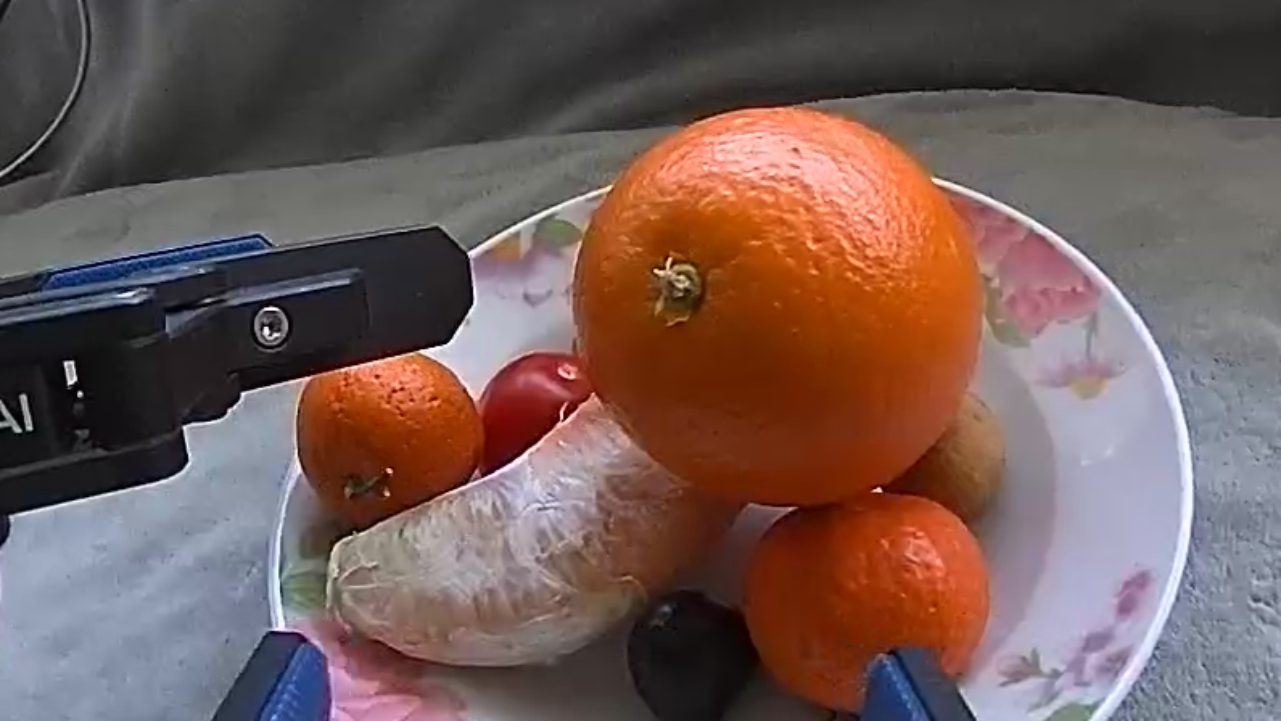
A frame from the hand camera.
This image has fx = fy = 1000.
Question: How wide does the large round orange at x=773, y=282 measure in centimeters? Leave out the unit.
Answer: 6.1

Question: Quick one: the red cherry tomato or the large round orange at x=773, y=282, which is farther out from the camera?
Answer: red cherry tomato

